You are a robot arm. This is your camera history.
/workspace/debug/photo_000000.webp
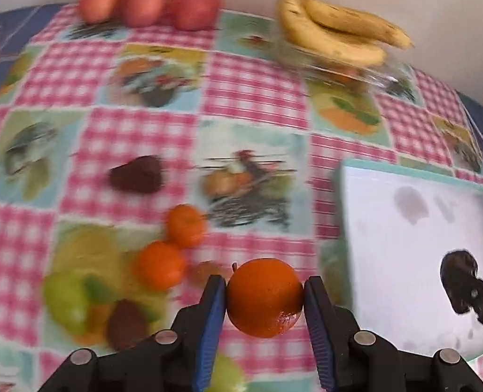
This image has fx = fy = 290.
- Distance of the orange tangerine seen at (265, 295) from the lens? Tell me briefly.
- 0.107 m from the camera.
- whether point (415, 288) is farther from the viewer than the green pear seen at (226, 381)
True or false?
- True
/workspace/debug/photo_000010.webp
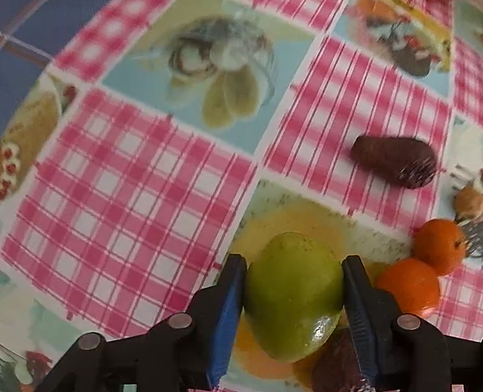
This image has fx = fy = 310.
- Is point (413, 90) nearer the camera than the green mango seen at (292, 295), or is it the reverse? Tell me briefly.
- That's the green mango seen at (292, 295).
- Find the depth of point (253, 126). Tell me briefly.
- It's roughly 0.188 m from the lens.
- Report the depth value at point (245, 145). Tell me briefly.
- About 0.184 m from the camera.
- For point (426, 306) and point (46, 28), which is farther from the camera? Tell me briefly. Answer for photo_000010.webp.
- Point (46, 28) is farther.
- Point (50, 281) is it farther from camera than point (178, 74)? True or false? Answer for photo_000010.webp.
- False
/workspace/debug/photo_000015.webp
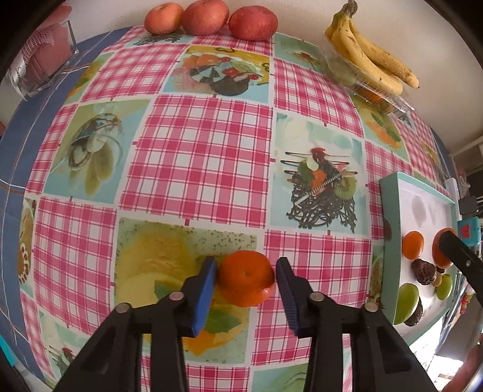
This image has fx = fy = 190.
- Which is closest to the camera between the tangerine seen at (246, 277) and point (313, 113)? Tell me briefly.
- The tangerine seen at (246, 277) is nearer the lens.
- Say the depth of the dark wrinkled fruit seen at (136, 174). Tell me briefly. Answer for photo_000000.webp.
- Roughly 0.236 m from the viewpoint.
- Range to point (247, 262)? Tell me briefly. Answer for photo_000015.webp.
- Roughly 0.114 m from the viewpoint.
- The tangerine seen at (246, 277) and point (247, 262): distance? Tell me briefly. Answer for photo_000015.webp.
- Best guess: 0.010 m.
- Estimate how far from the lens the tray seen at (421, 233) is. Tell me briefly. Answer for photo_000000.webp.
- Close to 0.295 m.
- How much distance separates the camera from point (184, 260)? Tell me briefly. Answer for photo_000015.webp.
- Approximately 0.133 m.
